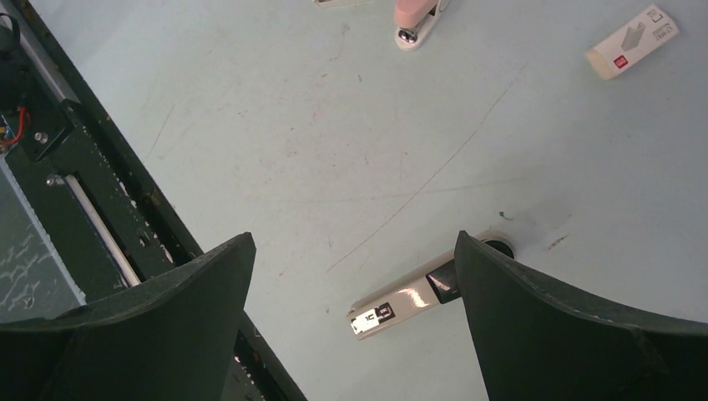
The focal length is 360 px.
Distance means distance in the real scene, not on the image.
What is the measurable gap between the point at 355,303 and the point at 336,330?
0.032 m

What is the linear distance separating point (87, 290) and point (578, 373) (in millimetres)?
494

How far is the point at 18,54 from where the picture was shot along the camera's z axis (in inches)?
18.01

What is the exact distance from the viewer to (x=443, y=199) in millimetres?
325

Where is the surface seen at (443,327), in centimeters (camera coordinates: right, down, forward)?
(7.6, 11.2, 31.6)

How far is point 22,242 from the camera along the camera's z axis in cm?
44.1

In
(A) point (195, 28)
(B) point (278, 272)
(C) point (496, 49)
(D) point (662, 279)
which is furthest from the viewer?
(A) point (195, 28)

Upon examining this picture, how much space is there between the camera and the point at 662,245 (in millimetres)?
280

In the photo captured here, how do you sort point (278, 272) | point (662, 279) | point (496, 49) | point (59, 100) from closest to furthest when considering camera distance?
point (662, 279)
point (496, 49)
point (278, 272)
point (59, 100)

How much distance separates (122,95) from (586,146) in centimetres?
49.6

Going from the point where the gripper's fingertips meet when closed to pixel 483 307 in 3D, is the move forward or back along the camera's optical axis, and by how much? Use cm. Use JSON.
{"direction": "back", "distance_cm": 3.3}

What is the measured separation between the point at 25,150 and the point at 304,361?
435 mm

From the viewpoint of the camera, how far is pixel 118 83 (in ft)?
1.406

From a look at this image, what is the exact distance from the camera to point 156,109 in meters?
0.412

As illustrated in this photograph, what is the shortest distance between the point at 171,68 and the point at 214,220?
0.607 feet

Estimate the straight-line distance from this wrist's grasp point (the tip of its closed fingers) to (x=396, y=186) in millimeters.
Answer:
193

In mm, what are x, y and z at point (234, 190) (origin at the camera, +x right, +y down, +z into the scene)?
(-129, -10, 378)

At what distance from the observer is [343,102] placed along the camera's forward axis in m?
0.356

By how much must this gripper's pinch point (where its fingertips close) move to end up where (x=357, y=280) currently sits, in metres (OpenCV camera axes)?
(0.002, 0.058, 0.189)

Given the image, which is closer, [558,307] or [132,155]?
[558,307]

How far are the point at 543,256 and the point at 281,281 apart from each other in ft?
0.788

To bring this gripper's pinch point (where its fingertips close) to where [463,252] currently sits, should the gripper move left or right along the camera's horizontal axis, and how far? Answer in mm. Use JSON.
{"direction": "right", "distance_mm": 43}

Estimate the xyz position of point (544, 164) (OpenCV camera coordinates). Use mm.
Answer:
(160, -30, 306)

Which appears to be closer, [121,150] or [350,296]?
[350,296]

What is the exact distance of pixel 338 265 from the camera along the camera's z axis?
0.344 m

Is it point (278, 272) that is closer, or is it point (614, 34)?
point (614, 34)

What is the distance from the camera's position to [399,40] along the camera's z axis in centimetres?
34.2
